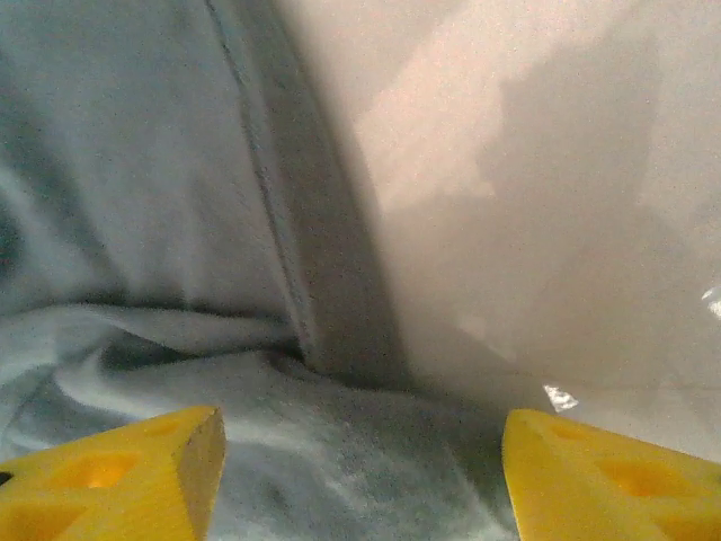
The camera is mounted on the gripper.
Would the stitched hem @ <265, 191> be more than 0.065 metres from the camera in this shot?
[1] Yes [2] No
1
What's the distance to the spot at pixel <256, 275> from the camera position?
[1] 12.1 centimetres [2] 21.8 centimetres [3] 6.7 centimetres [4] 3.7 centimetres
1
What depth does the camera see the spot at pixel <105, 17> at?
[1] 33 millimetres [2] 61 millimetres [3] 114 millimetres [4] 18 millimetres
3
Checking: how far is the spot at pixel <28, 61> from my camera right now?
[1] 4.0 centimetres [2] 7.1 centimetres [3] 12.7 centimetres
3
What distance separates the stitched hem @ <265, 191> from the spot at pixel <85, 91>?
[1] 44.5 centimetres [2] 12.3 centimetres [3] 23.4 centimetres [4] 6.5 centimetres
4
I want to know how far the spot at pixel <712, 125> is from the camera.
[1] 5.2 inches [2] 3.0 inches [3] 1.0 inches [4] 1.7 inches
2
